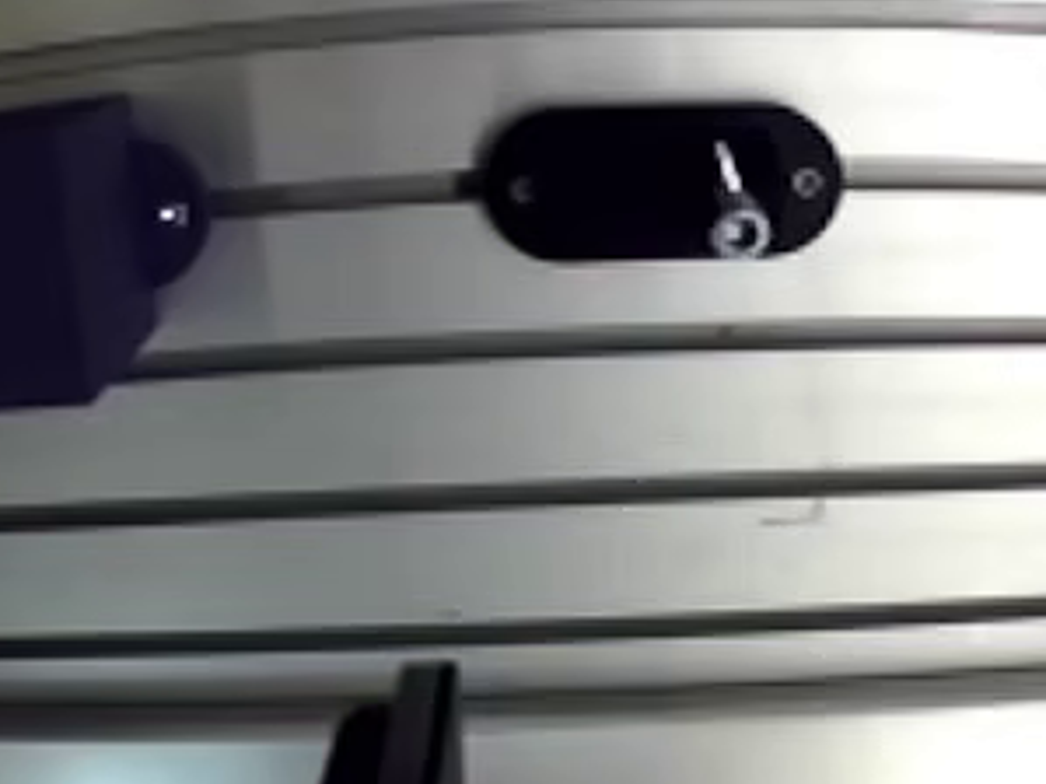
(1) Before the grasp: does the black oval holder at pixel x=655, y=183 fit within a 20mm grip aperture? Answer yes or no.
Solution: No
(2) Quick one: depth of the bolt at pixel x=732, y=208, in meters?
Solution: Approximately 0.34m
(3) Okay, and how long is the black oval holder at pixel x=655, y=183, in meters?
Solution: Approximately 0.11m
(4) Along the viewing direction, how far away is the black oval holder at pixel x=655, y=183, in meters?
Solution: Approximately 0.37m
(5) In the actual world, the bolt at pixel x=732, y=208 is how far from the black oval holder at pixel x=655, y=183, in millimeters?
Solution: Approximately 38mm
